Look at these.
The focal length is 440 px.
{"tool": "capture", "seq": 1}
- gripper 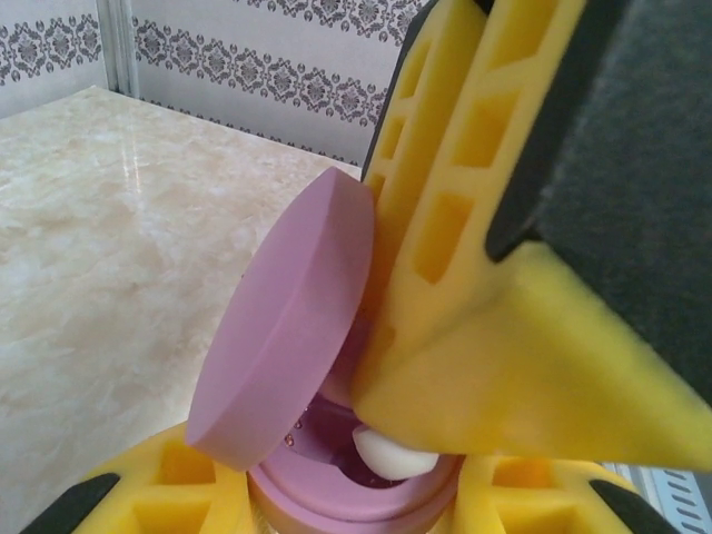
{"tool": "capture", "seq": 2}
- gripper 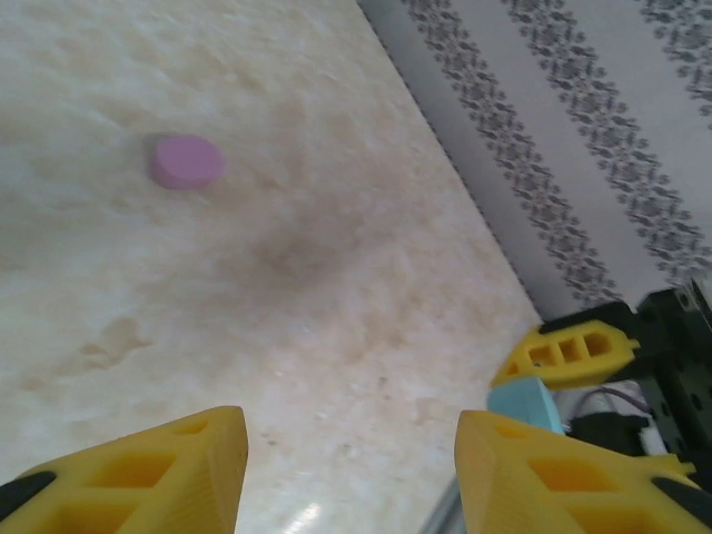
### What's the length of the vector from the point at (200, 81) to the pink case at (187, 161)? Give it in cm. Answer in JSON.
{"answer_cm": 12.6}

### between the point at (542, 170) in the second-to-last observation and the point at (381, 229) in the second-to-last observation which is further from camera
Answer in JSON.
{"answer": "point at (381, 229) in the second-to-last observation"}

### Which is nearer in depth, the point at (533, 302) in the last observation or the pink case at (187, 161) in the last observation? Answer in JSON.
{"answer": "pink case at (187, 161) in the last observation"}

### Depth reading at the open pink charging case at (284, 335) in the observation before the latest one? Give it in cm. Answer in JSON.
{"answer_cm": 5.0}

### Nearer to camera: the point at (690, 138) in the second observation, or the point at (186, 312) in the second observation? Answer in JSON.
{"answer": "point at (186, 312) in the second observation"}

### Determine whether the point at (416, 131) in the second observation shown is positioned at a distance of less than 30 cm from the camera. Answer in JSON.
{"answer": false}

